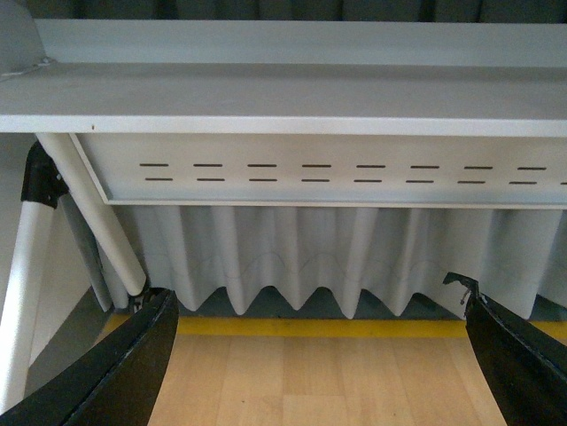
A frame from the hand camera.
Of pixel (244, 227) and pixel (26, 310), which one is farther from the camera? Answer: pixel (244, 227)
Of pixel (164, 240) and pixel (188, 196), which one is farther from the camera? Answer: pixel (164, 240)
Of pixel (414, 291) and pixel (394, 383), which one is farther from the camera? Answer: pixel (414, 291)
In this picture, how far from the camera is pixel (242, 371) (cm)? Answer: about 71.4cm
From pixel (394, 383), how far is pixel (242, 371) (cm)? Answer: about 30.3cm
